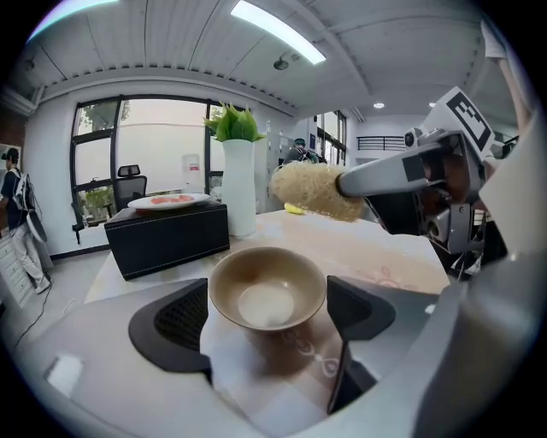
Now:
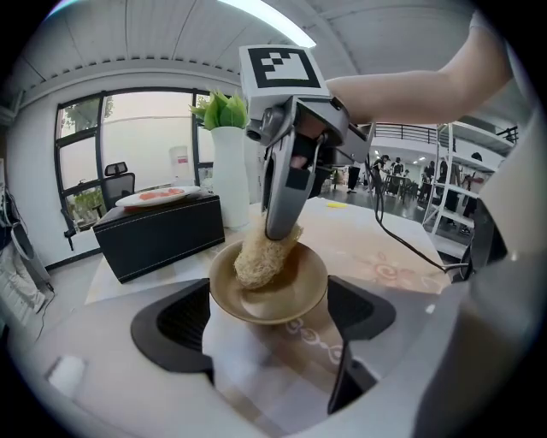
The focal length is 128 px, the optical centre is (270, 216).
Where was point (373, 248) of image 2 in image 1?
[377, 263]
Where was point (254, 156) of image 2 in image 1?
[263, 167]
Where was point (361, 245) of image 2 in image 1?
[364, 259]
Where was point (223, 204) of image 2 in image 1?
[230, 213]
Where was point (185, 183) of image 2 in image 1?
[195, 190]
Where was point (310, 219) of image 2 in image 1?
[315, 232]
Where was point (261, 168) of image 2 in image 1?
[269, 180]
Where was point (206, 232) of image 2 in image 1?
[212, 238]
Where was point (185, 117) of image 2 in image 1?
[198, 126]
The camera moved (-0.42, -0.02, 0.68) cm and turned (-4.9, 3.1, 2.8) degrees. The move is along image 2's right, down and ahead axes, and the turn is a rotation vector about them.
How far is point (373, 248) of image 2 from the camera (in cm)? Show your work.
Match in image 1: (377, 263)
Lens distortion: too large to triangulate
Estimated depth ≈ 22.0 cm
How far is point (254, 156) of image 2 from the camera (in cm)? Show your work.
Match in image 1: (263, 167)
Lens distortion: small
Without the rotation = (263, 167) rotated by (4.9, -3.1, -2.8) degrees = (253, 154)
Parallax in y = 154 − 156 = -2 px, too small to triangulate
Estimated depth ≈ 227.4 cm
